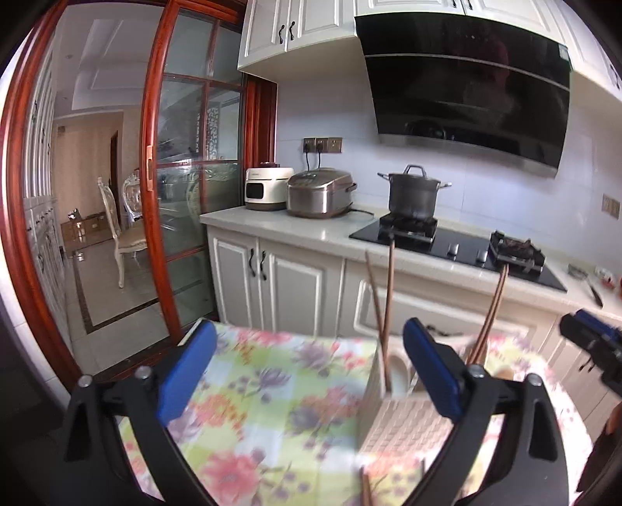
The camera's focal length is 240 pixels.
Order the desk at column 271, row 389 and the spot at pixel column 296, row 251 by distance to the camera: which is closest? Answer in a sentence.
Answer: That's the desk at column 271, row 389.
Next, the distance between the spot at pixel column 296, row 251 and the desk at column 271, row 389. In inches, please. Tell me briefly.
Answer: Somewhere around 22.8 in.
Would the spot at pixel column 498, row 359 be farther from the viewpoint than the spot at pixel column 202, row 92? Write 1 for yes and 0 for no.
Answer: 0
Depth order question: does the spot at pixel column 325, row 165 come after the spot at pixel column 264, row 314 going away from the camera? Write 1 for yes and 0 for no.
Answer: 1
